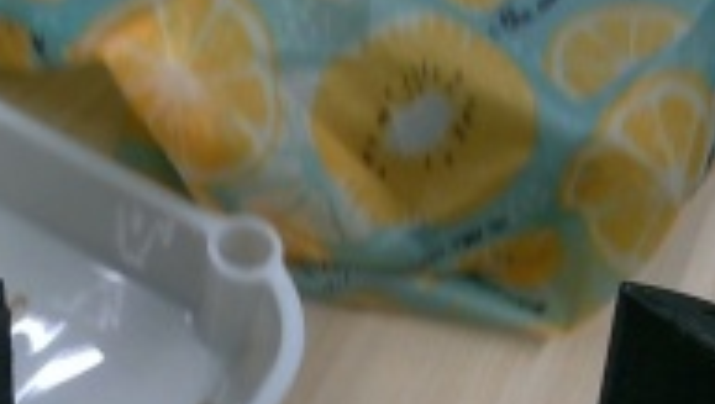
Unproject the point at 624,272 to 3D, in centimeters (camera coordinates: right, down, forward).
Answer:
(6.4, 1.8, 20.7)

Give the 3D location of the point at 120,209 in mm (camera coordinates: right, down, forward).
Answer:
(-56, 2, 186)

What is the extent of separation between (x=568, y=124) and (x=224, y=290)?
8.2cm

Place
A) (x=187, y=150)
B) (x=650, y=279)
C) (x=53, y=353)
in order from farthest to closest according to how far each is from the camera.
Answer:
(x=650, y=279)
(x=53, y=353)
(x=187, y=150)

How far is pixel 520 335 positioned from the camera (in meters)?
0.22

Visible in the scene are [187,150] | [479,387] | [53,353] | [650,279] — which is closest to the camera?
[187,150]

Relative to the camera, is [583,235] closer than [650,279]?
Yes

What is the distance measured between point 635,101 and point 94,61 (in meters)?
0.12

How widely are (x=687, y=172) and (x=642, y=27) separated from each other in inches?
1.35

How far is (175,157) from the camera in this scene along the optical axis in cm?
16.9

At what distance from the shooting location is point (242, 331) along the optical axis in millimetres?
185

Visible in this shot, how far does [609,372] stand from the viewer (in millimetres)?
99

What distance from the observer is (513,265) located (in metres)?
0.21

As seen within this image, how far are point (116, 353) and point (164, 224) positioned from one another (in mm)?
38

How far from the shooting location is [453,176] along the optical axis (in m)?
0.19

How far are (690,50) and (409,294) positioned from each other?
0.09 m

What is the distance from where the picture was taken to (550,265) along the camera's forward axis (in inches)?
8.16

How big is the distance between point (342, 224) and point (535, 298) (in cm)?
6.0

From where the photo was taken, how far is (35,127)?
185 millimetres

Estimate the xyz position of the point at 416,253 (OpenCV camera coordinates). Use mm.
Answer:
(13, 13, 195)

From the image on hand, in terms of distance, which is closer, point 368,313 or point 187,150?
point 187,150

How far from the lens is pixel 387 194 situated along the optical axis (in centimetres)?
18.9

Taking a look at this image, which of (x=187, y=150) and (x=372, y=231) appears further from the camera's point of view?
(x=372, y=231)
